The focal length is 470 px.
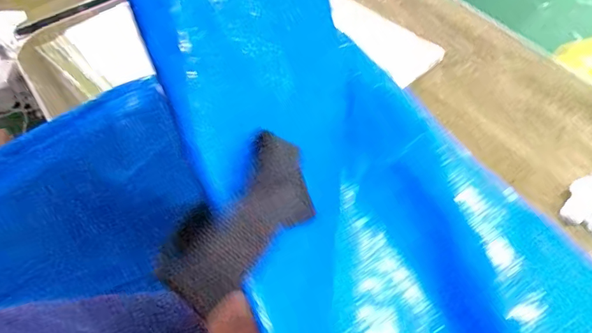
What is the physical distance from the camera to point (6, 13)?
2.590 feet

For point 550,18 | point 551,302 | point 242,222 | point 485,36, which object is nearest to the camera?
point 242,222

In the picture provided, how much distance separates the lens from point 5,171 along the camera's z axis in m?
0.467

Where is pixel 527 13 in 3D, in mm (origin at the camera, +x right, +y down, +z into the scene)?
(723, -478, 1418)

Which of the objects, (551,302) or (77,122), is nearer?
(551,302)

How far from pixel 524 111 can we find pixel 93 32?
65.9 centimetres

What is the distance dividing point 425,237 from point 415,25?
1.508 ft

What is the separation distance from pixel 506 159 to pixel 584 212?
0.320 ft

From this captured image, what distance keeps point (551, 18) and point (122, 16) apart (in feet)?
4.147

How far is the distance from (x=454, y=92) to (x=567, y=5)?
1138 millimetres

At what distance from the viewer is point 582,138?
0.547 m

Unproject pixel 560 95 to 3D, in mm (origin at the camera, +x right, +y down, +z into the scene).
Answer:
(348, -93, 595)

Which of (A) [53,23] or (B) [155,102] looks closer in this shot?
(B) [155,102]

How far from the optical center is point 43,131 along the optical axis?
1.578 feet

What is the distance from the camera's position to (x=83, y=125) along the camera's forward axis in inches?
19.18

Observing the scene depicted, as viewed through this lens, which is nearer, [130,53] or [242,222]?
[242,222]

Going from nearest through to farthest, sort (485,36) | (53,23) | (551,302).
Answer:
(551,302) < (485,36) < (53,23)

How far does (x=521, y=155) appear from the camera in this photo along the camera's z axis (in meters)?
0.534

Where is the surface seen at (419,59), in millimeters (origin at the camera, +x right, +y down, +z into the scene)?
(169, -145, 627)

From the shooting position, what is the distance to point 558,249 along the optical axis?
36.4 cm

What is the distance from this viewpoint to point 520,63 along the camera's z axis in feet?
2.073

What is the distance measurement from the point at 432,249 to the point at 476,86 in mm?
335

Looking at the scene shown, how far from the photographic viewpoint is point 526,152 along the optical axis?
1.767ft
